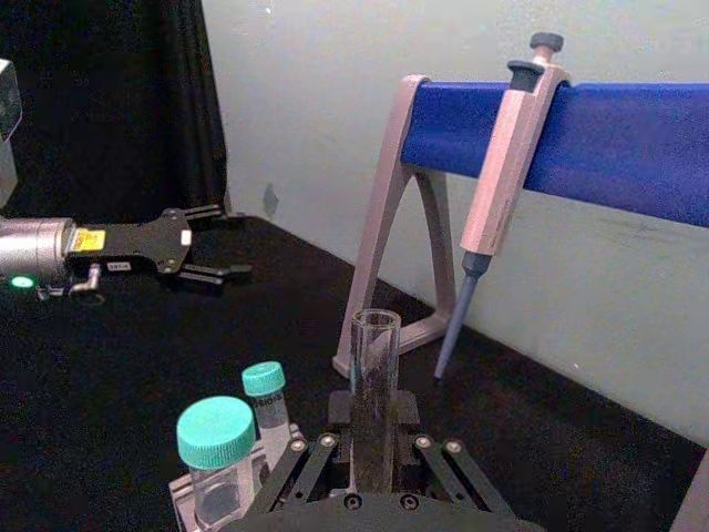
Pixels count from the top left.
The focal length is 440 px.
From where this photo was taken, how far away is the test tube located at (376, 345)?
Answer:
about 14 cm
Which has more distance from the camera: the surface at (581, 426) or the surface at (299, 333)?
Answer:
the surface at (299, 333)
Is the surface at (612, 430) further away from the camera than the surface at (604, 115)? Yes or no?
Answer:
yes
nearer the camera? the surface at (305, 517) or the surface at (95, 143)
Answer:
the surface at (305, 517)
